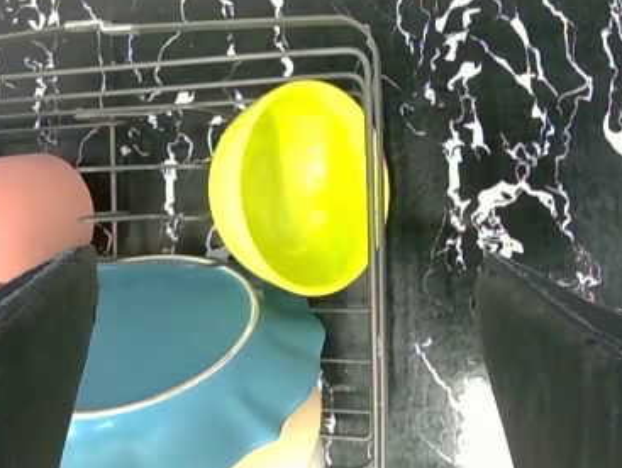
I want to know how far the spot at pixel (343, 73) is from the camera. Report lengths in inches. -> The depth is 16.0 inches.
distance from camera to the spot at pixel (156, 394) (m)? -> Maybe 0.294 meters.
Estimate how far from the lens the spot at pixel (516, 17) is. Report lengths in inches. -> It's 15.6 inches away.
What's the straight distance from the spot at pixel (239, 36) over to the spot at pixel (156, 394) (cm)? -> Around 25.1 centimeters, point to point.
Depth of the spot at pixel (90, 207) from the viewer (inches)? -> Depth: 17.4 inches.
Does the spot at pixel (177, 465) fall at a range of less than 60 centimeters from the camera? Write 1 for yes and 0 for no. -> 1
